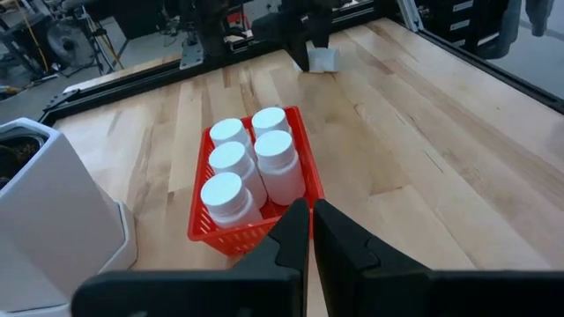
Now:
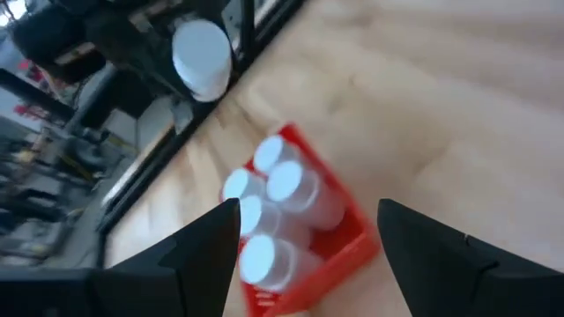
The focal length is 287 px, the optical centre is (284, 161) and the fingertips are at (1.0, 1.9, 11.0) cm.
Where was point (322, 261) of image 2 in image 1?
[261, 219]
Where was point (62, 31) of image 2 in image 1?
out of view
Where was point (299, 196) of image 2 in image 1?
[276, 162]
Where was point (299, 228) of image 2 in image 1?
[259, 188]
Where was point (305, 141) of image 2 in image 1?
[302, 126]
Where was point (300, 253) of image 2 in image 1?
[253, 206]
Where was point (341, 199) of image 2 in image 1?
[305, 184]
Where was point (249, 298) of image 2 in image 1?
[196, 213]
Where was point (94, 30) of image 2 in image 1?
out of view
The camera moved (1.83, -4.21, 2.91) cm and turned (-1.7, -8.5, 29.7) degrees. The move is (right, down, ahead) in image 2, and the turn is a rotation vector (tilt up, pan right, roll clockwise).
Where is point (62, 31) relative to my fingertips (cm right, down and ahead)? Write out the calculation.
Match in image 1: out of view, so can't triangulate
Depth by eye ~ 18.8 cm
Right of the camera ~ -14.8 cm
Down from the camera ~ -8.7 cm
From the fingertips = (right, down, depth) - fingertips = (-14.8, -8.7, 18.8) - (1.0, 1.9, 11.0) = (-15.8, -10.6, 7.8) cm
Would closing now pinch that exact spot? no
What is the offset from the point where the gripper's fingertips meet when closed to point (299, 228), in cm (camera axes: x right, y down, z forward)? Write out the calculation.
Match in image 1: (259, 188)
Lens distortion: small
With the camera's turn undone = (259, 188) rotated by (1.7, 8.5, -29.7) degrees = (314, 178)
Disparity in y = 178 - 228 = -50 px
Pixels from centre = 178 - 161 = 17 px
Depth = (focal length * move down - pixels from centre * move ahead) / disparity = (287 * (-4.21) - 17 * 2.91) / (-50) = (-1208.27 - 49.47) / (-50) = -1257.74 / (-50) = 25.2 cm
Right of the camera = (x - centre x) * depth / focal length = (299 - 284) * 25.2 / 287 = 1.3 cm
Down from the camera = (y - centre y) * depth / focal length = (228 - 161) * 25.2 / 287 = 5.9 cm
From the fingertips = (right, down, depth) - fingertips = (1.3, 5.9, 25.2) - (1.0, 1.9, 11.0) = (0.3, 4.0, 14.2) cm
Would closing now pinch that exact spot? no
